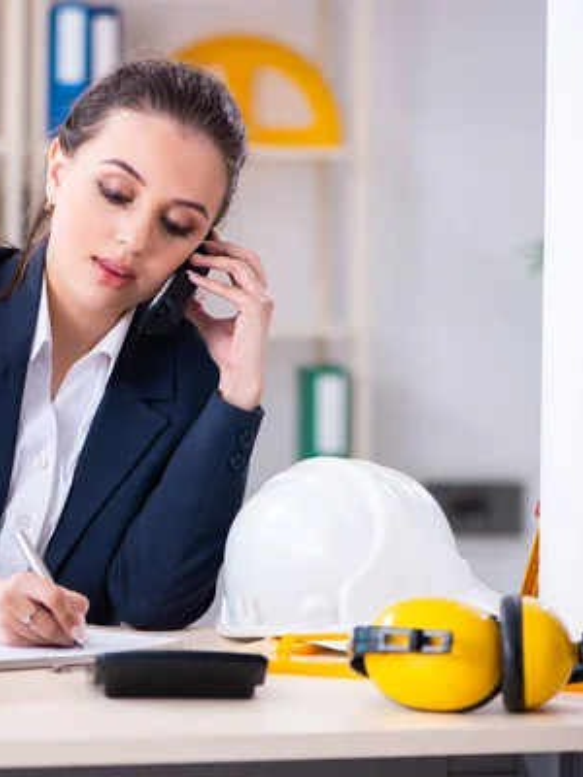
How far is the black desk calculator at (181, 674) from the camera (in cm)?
229.4
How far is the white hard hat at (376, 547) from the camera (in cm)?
266.3
